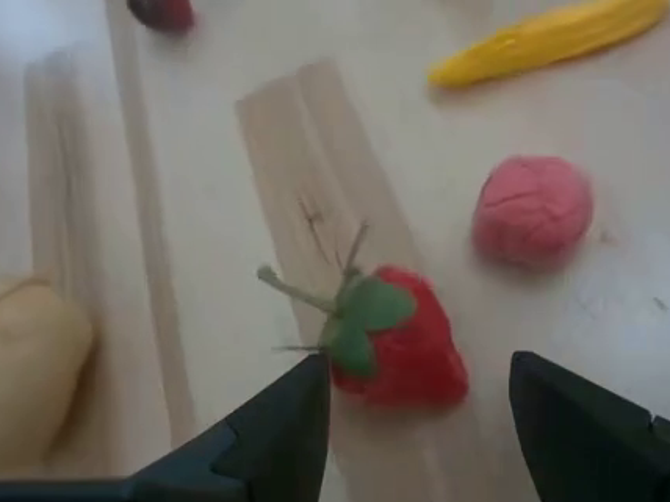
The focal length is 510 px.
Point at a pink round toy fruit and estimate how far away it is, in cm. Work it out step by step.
Position in the image: (536, 207)
Endpoints: (520, 268), (547, 157)
Apparent size = √((547 − 520)² + (268 − 157)²) = 114 px
Actual size ≈ 2.7 cm
Distance = focal length × actual size ÷ apparent size = 510 × 2.7 ÷ 114 = 12.1 cm
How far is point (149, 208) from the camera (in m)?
0.173
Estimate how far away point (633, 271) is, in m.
0.124
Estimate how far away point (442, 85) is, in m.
0.153
